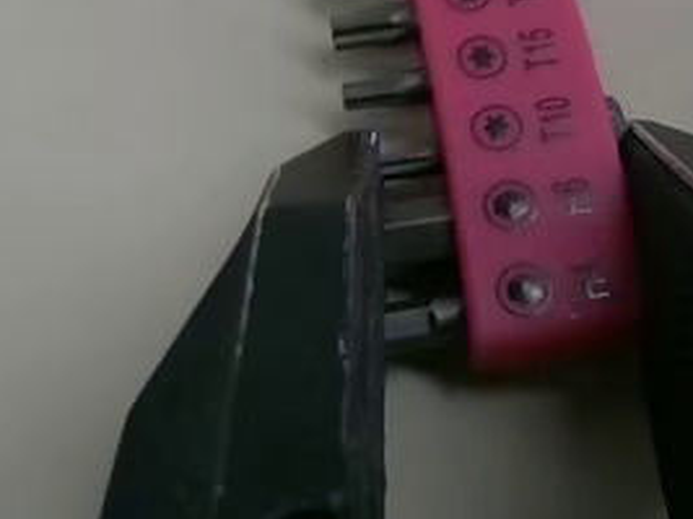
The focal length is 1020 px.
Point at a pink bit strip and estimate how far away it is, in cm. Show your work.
Location: (538, 201)
Endpoints: (443, 138), (607, 110)
Size in the image = sqrt((607 - 443)**2 + (138 - 110)**2) = 166 px
True size ~ 1.5 cm
Depth = focal length * true size / size in the image = 1020 * 1.5 / 166 = 9.2 cm
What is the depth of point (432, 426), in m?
0.090
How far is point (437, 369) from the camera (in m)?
0.092
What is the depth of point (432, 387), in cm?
9.2
